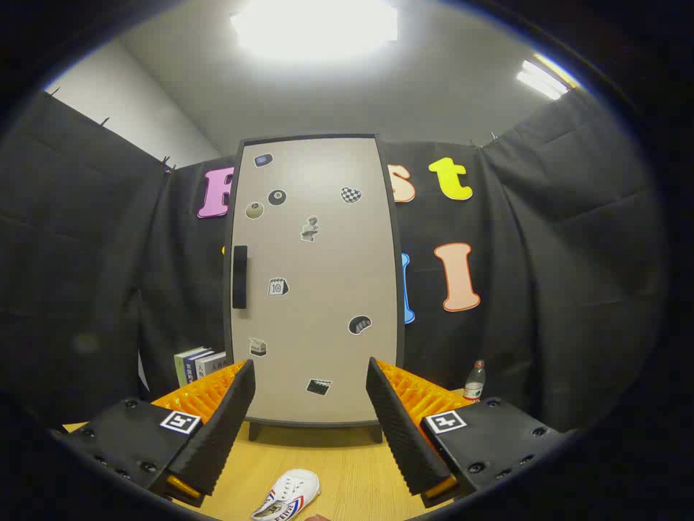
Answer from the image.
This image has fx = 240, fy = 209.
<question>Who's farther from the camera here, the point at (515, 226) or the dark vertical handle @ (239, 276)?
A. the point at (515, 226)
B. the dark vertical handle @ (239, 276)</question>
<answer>A</answer>
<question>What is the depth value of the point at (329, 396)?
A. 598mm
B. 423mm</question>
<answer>B</answer>
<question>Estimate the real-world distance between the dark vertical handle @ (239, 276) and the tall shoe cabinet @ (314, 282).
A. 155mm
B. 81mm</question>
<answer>A</answer>
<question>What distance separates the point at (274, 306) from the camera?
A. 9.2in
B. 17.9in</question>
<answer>B</answer>
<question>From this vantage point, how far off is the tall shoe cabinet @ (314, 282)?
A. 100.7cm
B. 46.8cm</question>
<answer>B</answer>
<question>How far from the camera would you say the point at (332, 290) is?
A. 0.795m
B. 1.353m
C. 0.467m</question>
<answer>C</answer>
